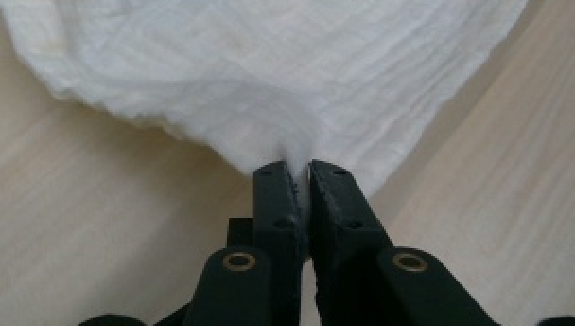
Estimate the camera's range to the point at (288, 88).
about 173 mm
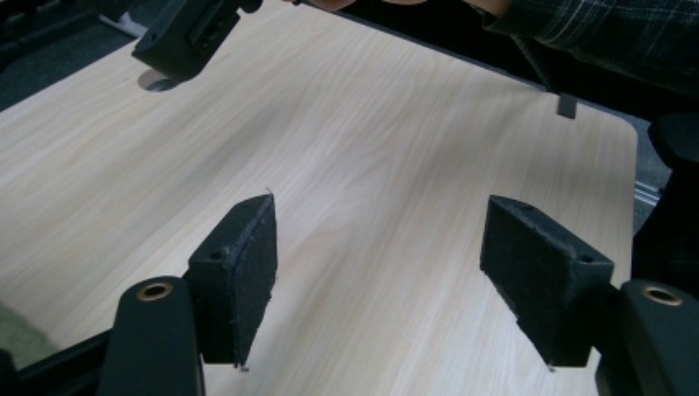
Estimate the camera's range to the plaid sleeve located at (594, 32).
about 267 mm
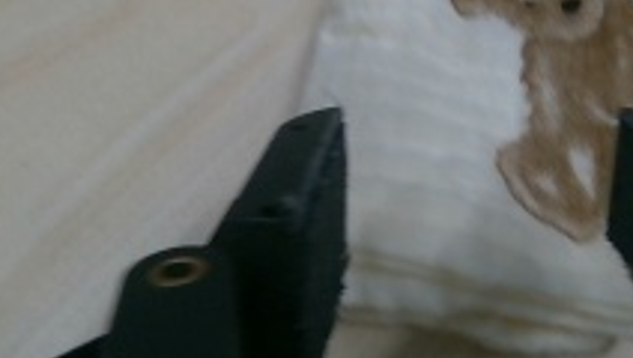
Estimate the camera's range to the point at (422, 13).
about 164 mm
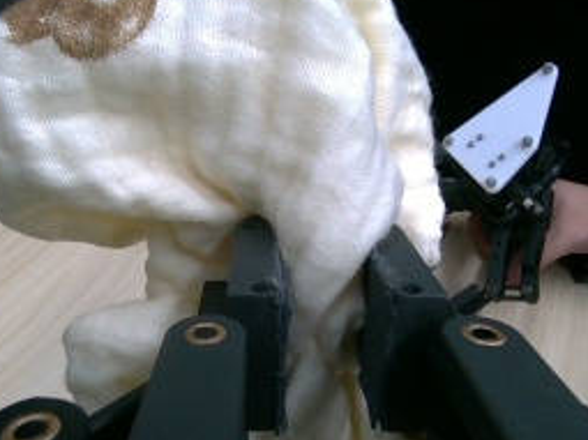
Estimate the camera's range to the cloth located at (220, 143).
about 90 mm
